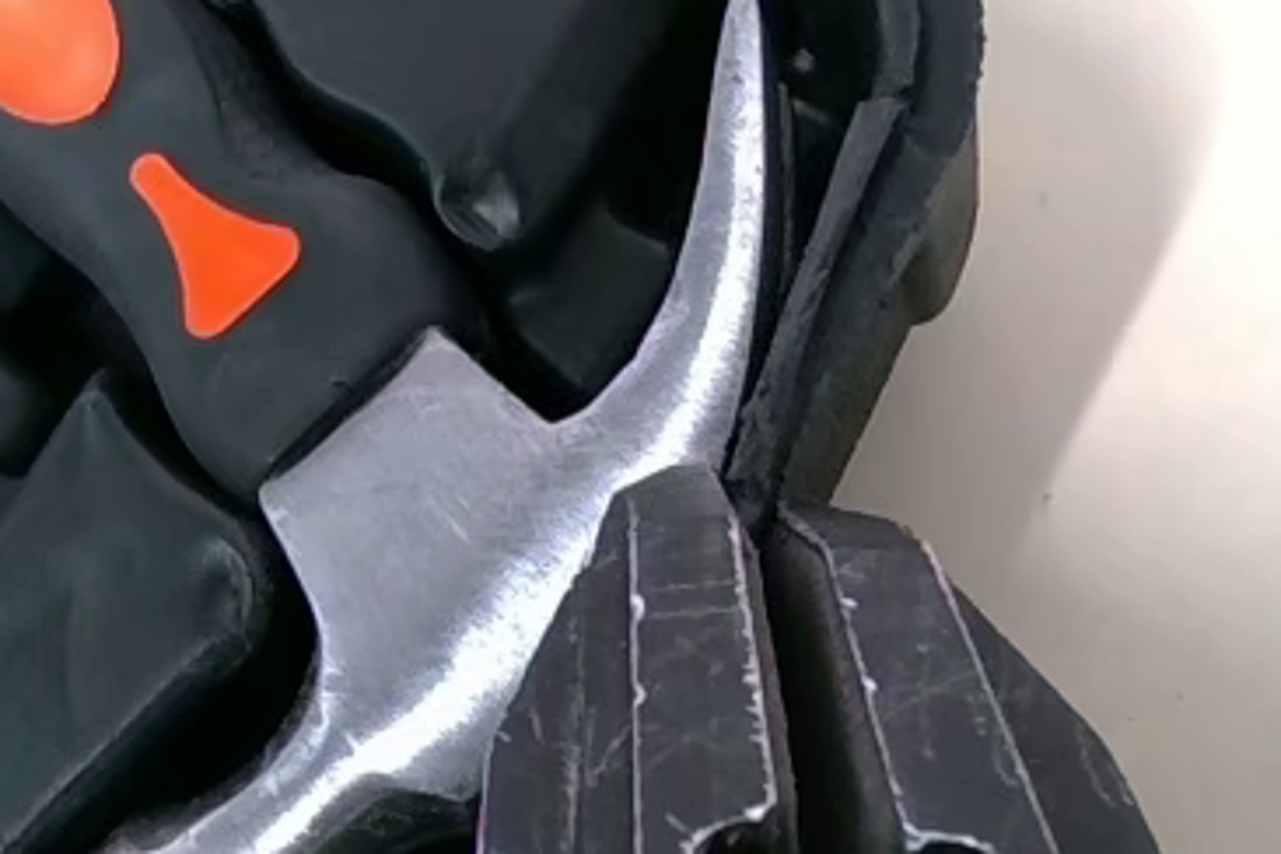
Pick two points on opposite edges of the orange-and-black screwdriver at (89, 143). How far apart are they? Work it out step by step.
Real size ≈ 2.4 cm
Endpoints: (13, 209), (226, 27)
Size in pixels = √((226 − 13)² + (209 − 27)²) = 280 px
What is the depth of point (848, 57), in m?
0.11
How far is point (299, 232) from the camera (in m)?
0.11
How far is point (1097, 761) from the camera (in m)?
0.06
